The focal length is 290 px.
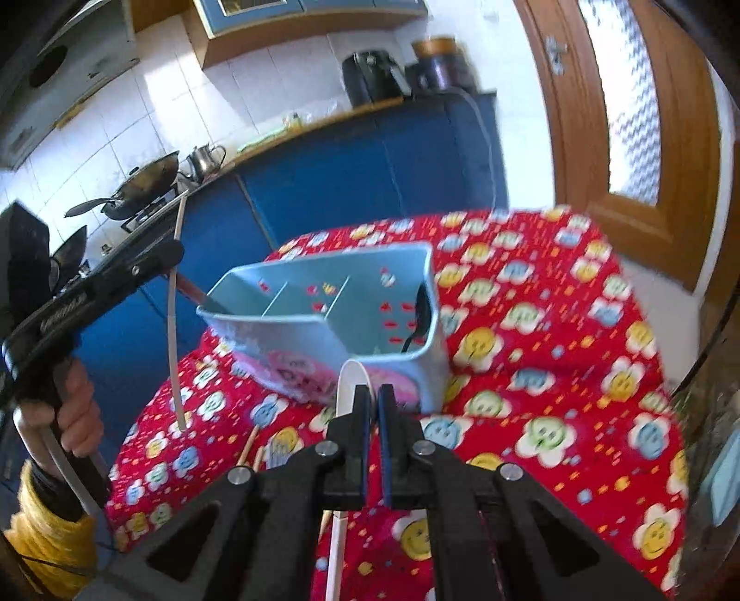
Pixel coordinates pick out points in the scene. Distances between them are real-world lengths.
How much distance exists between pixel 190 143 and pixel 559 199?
1.715 meters

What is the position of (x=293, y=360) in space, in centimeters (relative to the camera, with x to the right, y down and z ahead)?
(-5.4, 2.8, 19.3)

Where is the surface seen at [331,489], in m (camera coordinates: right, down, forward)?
(-0.011, 0.046, 0.068)

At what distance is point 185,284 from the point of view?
18.1cm

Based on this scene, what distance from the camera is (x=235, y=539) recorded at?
0.045m

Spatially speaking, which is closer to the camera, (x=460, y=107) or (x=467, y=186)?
(x=460, y=107)

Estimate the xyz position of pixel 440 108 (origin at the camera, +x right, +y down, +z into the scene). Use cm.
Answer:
(27.4, -84.1, 86.9)

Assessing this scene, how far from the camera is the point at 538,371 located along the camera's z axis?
203 millimetres

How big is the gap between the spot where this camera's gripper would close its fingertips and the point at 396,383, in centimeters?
5.4

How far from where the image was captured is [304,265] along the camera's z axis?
21.3 cm

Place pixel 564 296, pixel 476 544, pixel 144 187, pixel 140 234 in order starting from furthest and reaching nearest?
1. pixel 144 187
2. pixel 140 234
3. pixel 564 296
4. pixel 476 544

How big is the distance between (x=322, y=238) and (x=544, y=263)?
380 mm

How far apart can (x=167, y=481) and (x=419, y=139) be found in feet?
3.792

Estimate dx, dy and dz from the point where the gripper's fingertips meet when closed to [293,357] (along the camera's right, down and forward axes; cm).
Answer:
(-5.4, -1.2, 6.0)

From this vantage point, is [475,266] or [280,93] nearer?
[475,266]

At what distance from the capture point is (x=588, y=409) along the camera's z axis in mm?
157

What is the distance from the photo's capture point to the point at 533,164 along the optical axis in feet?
3.601

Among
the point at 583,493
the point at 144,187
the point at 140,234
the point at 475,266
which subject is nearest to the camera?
the point at 583,493

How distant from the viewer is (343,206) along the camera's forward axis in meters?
0.844

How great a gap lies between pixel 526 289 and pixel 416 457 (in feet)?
0.787

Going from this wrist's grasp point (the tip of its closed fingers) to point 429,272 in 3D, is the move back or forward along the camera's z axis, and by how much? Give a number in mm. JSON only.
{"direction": "forward", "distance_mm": 28}

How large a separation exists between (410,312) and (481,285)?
11.3 cm

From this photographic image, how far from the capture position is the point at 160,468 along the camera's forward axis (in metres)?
0.226

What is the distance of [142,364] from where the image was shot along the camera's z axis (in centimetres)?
63.3

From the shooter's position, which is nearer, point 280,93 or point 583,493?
point 583,493

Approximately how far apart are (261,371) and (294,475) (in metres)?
0.182

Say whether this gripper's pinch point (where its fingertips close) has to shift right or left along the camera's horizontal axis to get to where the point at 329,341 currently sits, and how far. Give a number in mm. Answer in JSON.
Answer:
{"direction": "left", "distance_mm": 25}
